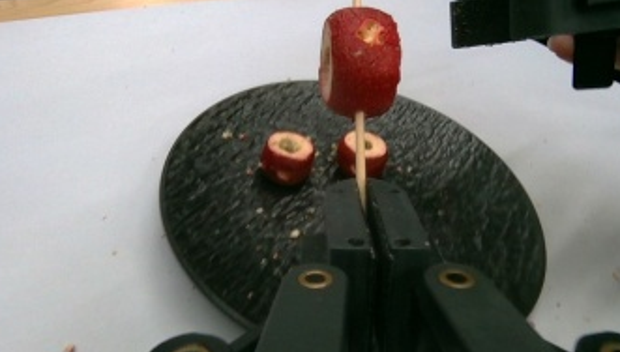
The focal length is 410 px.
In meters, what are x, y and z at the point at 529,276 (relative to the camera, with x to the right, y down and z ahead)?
(0.109, 0.050, 0.197)

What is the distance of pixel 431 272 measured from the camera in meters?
0.07

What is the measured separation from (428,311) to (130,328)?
14.7 cm

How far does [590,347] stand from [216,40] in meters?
0.36

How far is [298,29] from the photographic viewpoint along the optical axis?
1.347 feet

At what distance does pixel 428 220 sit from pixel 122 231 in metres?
0.16

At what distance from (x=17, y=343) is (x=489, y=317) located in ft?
0.59

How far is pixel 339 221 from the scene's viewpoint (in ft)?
0.28

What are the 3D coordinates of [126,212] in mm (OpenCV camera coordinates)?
(-96, 19, 215)

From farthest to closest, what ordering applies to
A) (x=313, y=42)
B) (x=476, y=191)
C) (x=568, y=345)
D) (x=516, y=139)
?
(x=313, y=42) → (x=516, y=139) → (x=476, y=191) → (x=568, y=345)

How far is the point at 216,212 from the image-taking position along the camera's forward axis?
0.20 metres

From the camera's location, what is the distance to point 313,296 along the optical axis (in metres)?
0.07

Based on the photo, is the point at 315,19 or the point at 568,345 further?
the point at 315,19

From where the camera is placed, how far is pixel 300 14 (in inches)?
17.19

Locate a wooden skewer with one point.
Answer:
[360,143]

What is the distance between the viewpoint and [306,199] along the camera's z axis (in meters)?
0.23

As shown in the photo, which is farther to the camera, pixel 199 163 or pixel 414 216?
pixel 199 163

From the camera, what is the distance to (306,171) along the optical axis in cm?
22.8
